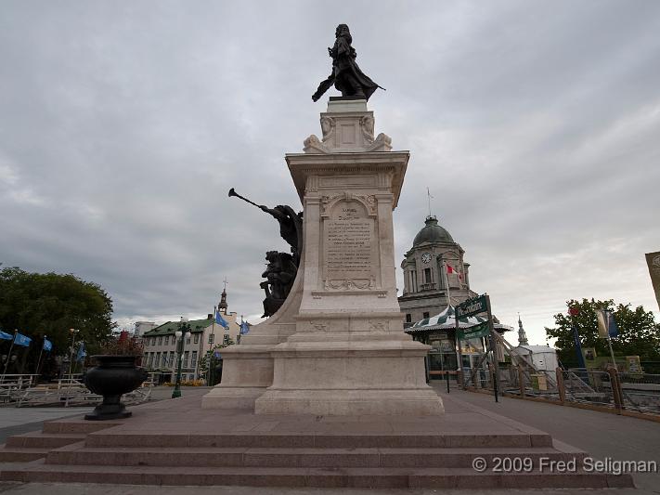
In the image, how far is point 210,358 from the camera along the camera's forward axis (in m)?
40.5

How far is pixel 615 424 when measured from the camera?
10353 mm

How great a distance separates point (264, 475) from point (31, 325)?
4591 centimetres

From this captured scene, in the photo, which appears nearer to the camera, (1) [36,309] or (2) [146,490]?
(2) [146,490]

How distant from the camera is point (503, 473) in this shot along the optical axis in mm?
4607

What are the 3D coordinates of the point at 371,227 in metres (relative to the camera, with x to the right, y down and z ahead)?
(1.00, -0.47, 9.17)

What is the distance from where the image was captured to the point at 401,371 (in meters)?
7.62

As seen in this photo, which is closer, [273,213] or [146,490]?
[146,490]

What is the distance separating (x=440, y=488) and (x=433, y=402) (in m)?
2.86

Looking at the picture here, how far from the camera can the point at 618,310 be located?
4654 centimetres

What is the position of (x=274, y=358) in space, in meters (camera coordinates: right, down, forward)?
(-1.13, 2.28, 8.01)

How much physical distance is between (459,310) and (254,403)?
1938 centimetres

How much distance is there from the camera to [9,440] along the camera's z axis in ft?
20.8

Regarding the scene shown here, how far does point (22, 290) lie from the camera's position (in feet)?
135

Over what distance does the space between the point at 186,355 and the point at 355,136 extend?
263 feet

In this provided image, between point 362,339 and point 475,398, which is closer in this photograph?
point 362,339

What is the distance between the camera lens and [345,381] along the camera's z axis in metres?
7.65

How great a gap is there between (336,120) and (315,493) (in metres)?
8.89

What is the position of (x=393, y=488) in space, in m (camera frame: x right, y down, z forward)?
(0.74, 2.80, 4.49)

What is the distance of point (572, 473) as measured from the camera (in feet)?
15.0

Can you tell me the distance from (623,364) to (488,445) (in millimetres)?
26788

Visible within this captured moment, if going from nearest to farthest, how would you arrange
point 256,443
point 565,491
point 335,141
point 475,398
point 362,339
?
point 565,491
point 256,443
point 362,339
point 335,141
point 475,398

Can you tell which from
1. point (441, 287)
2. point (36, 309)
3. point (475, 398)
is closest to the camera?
point (475, 398)
